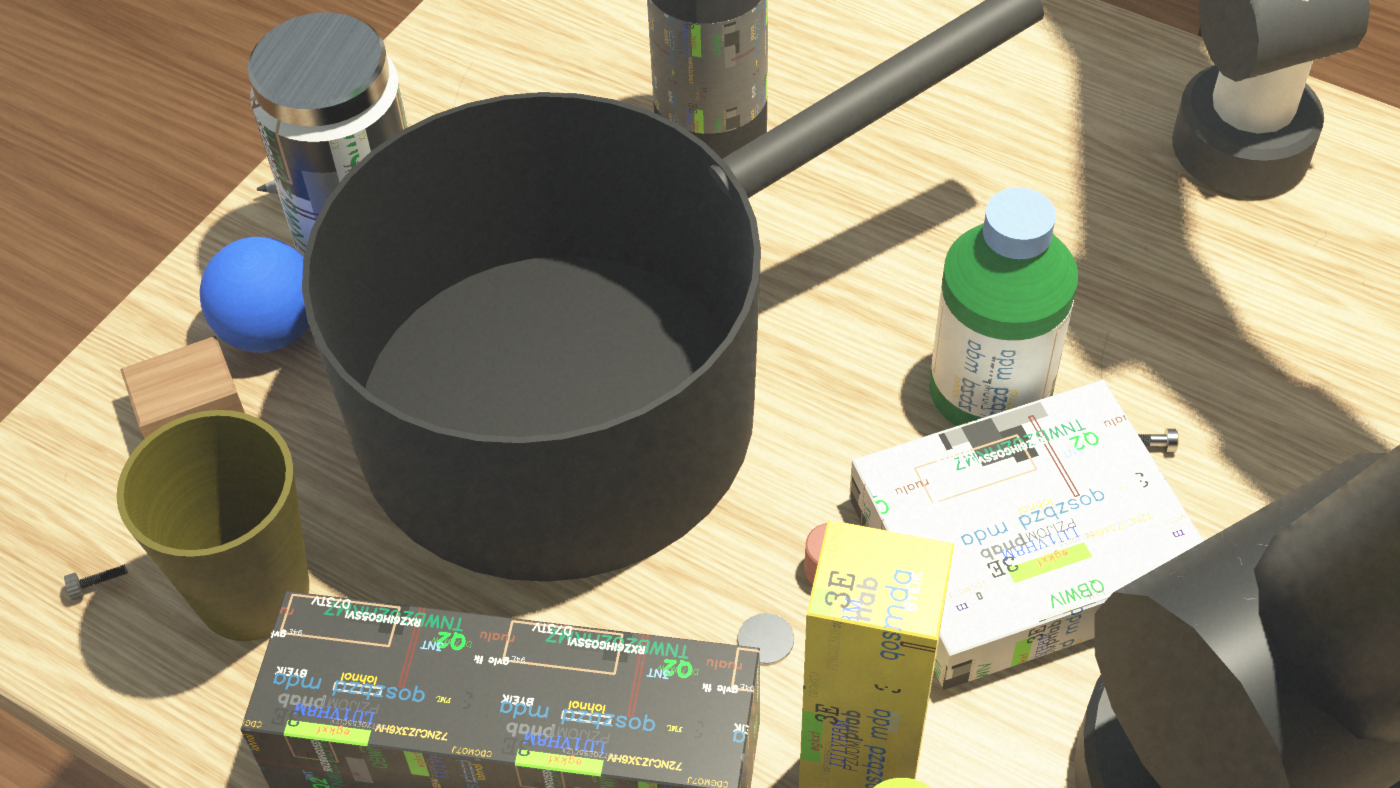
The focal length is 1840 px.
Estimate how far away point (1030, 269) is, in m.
0.80
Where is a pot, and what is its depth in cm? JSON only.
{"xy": [568, 311], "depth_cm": 92.4}
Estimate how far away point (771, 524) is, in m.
0.85
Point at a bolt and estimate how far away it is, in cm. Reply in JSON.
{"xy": [1162, 439], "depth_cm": 86.4}
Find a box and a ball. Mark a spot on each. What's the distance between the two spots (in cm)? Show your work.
Box: pixel (870, 655), depth ≈ 63.3 cm
Ball: pixel (255, 294), depth ≈ 87.6 cm
Offset across the image ≈ 30.4 cm
Depth offset = 87.6 − 63.3 = 24.3 cm
Total distance = √(offset across the image² + depth offset²) = √(30.4² + 24.3²) = 38.9 cm
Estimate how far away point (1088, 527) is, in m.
0.81
